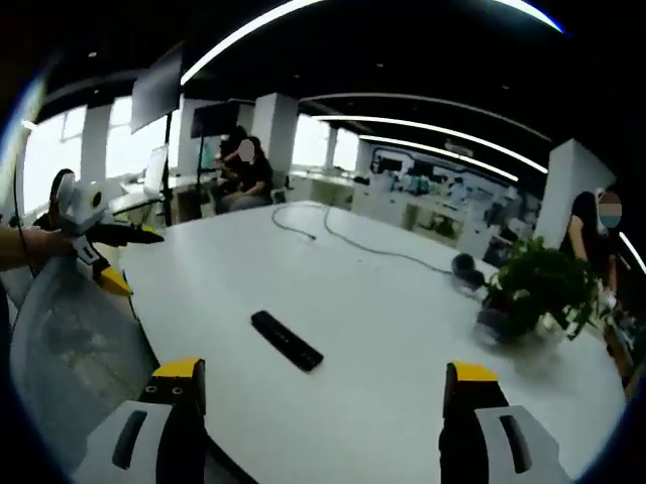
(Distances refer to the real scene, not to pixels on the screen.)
- Measure how far the spot at pixel (451,142) and the spot at pixel (248,107) are from each other. Roughly is fine. Reply in plain English.
- Approximately 492 cm.
- Straight-line distance, the spot at pixel (396,162) to the spot at pixel (344,433)? Roughly is fine. Reply in plain English.
- About 554 cm apart.
- am i right that the spot at pixel (485,288) is further from camera than the spot at pixel (286,210)
True or false?
- False
- When you look at this photo, can you tell me which of the two, the spot at pixel (396,162) or the spot at pixel (248,107), is positioned farther away from the camera that took it? Reply in plain English.
- The spot at pixel (396,162) lies farther out.
- Which one is less deep in the scene, the spot at pixel (344,433) or the spot at pixel (274,357)? Reply in plain English.
- It looks like the spot at pixel (344,433) is nearer.
- In this picture, how far from the camera is the spot at pixel (451,142)? Roughly is fine. Reply in plain English.
- Maybe 418 cm.
- What's the length of the vector from the spot at pixel (286,210) to the spot at pixel (274,357)? Roughly is fine. Reply in plain English.
- Straight line: 91 cm.
